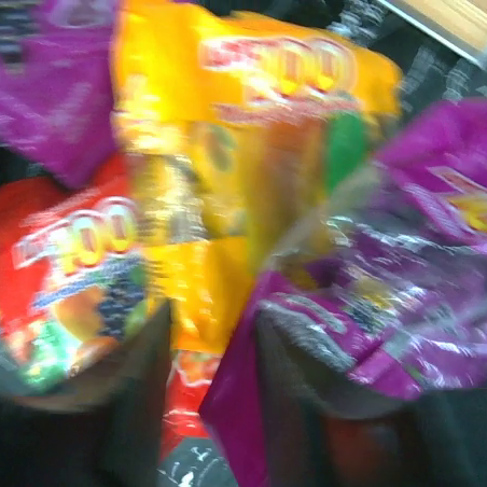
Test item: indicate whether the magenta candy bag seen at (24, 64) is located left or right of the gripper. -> I'd say left.
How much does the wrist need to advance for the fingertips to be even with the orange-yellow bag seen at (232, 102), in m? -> 0.096m ahead.
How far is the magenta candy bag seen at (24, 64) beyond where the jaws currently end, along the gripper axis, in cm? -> Roughly 12.2cm.
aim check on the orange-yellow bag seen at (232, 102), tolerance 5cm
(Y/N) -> Y
